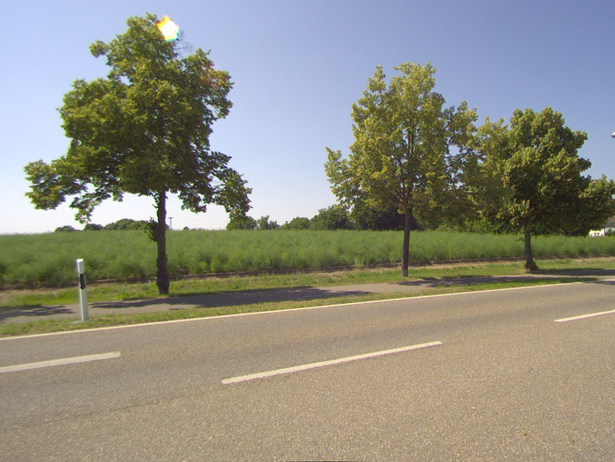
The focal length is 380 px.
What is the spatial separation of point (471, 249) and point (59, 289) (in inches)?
968

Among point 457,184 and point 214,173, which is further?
point 457,184

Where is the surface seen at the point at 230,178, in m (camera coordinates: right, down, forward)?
(-2.79, -1.83, 13.89)

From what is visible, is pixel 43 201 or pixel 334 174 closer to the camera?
pixel 43 201

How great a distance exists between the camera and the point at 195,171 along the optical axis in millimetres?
11754

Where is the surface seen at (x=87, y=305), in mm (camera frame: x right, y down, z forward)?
(-5420, 1782, 9614)

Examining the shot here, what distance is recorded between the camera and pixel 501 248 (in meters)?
28.0

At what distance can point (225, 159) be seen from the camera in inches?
498

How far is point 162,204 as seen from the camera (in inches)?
506

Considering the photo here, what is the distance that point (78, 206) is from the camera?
1076 cm

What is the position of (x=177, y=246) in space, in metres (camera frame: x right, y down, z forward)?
(-7.85, 0.90, 23.28)

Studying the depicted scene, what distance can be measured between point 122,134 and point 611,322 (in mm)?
11436

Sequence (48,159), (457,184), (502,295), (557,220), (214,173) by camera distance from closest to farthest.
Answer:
1. (502,295)
2. (48,159)
3. (214,173)
4. (457,184)
5. (557,220)

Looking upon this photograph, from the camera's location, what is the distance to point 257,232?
3893 centimetres

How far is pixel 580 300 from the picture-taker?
27.7 feet

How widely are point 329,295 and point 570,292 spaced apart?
6278mm

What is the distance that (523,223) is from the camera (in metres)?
18.8

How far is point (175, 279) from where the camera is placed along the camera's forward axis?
1769 centimetres

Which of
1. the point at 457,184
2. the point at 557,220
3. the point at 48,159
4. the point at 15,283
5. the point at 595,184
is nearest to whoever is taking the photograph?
the point at 48,159

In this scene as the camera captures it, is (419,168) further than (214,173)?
Yes

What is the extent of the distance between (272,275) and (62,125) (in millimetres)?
11111

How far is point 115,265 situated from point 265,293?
10374 millimetres

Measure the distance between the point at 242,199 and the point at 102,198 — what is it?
177 inches
